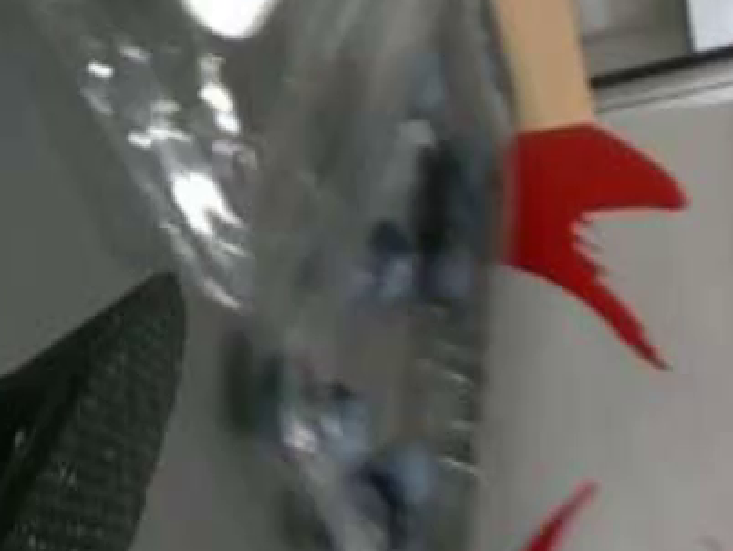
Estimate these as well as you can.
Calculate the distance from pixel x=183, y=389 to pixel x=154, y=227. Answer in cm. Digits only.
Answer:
2.6
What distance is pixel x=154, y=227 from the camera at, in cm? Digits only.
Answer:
19.2
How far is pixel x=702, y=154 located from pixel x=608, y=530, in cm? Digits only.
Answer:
15.1
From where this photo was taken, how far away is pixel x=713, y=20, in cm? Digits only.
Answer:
294.4
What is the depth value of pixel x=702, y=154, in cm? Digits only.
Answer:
40.3
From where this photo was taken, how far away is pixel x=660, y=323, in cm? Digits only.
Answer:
36.2
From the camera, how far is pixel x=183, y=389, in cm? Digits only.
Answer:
19.6
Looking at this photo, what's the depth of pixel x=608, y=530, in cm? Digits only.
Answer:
33.0
